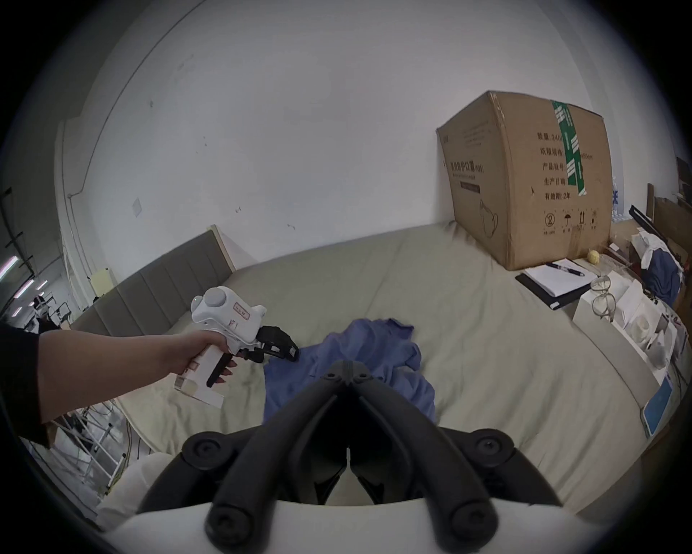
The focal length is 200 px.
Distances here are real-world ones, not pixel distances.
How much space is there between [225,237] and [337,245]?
83.0 cm

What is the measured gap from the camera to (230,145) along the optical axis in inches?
37.87

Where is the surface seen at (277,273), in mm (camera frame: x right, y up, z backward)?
(-340, 22, -989)

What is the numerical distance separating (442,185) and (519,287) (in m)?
0.73

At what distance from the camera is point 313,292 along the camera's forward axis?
0.68 metres

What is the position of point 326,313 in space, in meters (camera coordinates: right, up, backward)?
(-0.053, -0.098, -0.551)

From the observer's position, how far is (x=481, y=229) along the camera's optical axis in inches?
24.84

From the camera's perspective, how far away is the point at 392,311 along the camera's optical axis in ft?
1.57

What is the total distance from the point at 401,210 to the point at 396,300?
0.68 meters

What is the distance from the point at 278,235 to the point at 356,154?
666mm

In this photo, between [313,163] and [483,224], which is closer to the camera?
[483,224]

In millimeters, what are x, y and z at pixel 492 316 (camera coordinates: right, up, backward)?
(307, -82, -354)

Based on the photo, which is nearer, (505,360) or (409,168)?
(505,360)

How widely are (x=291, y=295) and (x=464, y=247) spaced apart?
0.66 meters

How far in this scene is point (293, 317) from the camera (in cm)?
57.8

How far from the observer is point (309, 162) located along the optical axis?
97.4 cm

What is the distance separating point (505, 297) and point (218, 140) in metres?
1.59

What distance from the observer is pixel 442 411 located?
9.24 inches

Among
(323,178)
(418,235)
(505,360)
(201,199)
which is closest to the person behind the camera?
(505,360)

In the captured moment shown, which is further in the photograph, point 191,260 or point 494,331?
point 191,260

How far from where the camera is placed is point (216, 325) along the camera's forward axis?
11.81 inches

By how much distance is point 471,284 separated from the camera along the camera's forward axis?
47.2 centimetres

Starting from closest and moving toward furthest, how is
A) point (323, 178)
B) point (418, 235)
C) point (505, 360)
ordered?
point (505, 360), point (418, 235), point (323, 178)
